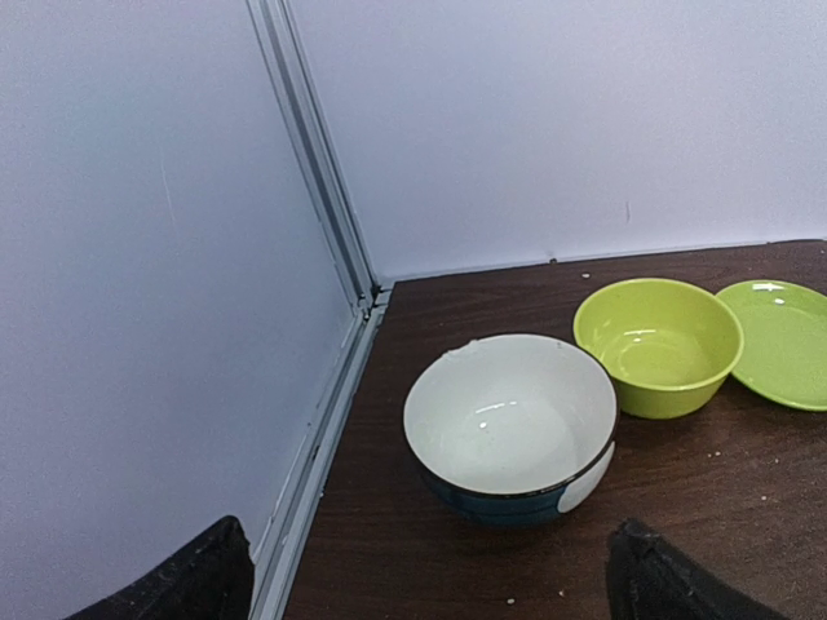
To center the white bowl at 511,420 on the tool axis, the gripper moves 5.0 centimetres to the right and 7.3 centimetres down.
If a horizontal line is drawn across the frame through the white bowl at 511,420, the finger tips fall below it.
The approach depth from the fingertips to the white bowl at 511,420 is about 14.7 centimetres.
